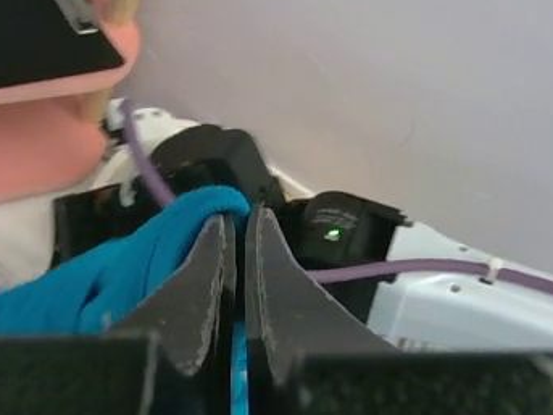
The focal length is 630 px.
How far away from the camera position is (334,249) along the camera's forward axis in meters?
0.39

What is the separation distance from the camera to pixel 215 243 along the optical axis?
0.397 feet

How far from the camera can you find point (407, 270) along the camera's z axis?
380mm

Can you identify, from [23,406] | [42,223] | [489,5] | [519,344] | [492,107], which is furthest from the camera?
[42,223]

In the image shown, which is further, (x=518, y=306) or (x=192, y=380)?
(x=518, y=306)

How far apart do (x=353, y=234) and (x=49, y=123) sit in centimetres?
52.6

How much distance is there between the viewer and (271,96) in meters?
0.76

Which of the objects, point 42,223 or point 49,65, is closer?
point 49,65

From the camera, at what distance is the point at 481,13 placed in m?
0.60

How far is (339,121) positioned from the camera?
0.74 metres

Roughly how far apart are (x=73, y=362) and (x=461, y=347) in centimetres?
37.1

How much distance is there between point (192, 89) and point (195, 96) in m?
0.01

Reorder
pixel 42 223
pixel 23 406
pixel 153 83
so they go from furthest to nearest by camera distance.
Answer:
pixel 153 83, pixel 42 223, pixel 23 406

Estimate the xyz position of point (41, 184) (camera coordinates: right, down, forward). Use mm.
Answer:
(-276, -27, 730)

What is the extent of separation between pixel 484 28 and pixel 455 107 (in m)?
0.10

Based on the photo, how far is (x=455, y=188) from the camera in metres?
0.74

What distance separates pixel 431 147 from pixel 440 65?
10.4cm

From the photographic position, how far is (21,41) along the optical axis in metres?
0.62

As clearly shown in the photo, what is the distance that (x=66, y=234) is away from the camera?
1.480 feet

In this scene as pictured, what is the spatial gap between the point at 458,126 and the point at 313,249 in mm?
360

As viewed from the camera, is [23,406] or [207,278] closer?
[23,406]

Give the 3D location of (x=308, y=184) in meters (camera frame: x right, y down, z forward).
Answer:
(0.041, -0.030, 0.818)

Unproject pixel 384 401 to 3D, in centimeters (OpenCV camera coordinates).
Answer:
(0.5, 1.0, 3.3)
